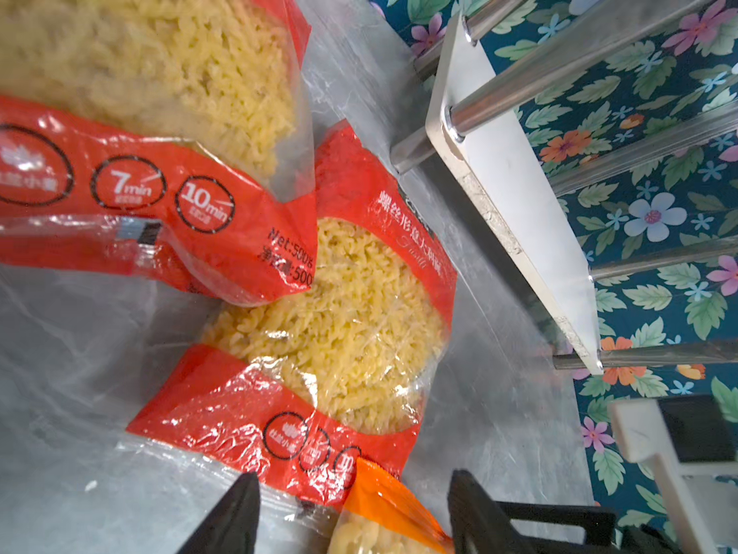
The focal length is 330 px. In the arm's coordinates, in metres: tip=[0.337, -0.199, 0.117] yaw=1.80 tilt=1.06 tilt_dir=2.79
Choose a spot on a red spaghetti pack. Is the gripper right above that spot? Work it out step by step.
Red spaghetti pack: pixel (296, 390)
Spot straight below the gripper: (208, 467)
Offset right in the image ≈ 0.024 m
Offset up in the image ≈ 0.033 m
Image right, in the arm's axes = (cos(yaw), sin(yaw)) = (cos(1.80), sin(1.80)) = (-0.227, 0.974)
Image up, in the arm's axes = (-sin(yaw), cos(yaw)) = (-0.974, -0.227)
Move = offset right × image right + offset up × image up = 0.024 × (-0.227, 0.974) + 0.033 × (-0.974, -0.227) = (-0.038, 0.016) m
New position = tip + move = (0.337, -0.199) + (-0.038, 0.016) = (0.299, -0.183) m
Length of the move = √((-0.038)² + 0.016²) = 0.041 m
Lined up (within 0.02 m)? 0.041 ≥ 0.02, so no
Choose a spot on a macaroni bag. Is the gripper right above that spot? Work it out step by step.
Macaroni bag: pixel (392, 547)
Spot straight below the gripper: (208, 467)
Offset right in the image ≈ 0.095 m
Offset up in the image ≈ -0.043 m
Image right, in the arm's axes = (cos(yaw), sin(yaw)) = (cos(1.80), sin(1.80)) = (-0.227, 0.974)
Image up, in the arm's axes = (-sin(yaw), cos(yaw)) = (-0.974, -0.227)
Move = offset right × image right + offset up × image up = 0.095 × (-0.227, 0.974) + (-0.043) × (-0.974, -0.227) = (0.020, 0.102) m
New position = tip + move = (0.337, -0.199) + (0.020, 0.102) = (0.357, -0.097) m
Length of the move = √(0.020² + 0.102²) = 0.104 m
Lined up (within 0.02 m)? 0.104 ≥ 0.02, so no
